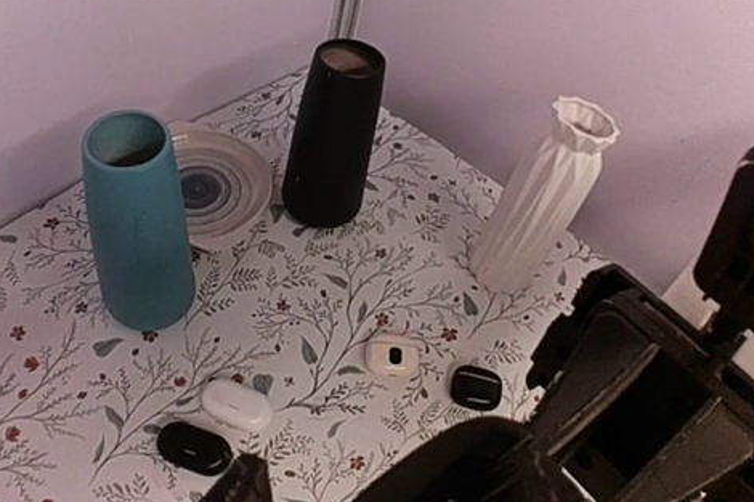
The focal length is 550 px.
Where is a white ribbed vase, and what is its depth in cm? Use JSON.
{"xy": [551, 183], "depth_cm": 51.7}
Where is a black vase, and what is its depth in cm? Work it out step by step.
Pixel: (334, 135)
Edge pixels: (295, 126), (372, 140)
Span in the image = sqrt((372 - 295)^2 + (140 - 126)^2) = 78 px
Physical span: about 8.3 cm
Depth = focal length * physical span / span in the image = 550 * 8.3 / 78 = 58.5 cm
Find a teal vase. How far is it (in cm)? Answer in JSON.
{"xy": [130, 172], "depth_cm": 35.8}
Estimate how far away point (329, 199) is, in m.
0.612
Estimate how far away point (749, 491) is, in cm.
13.2
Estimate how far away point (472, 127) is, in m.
0.828
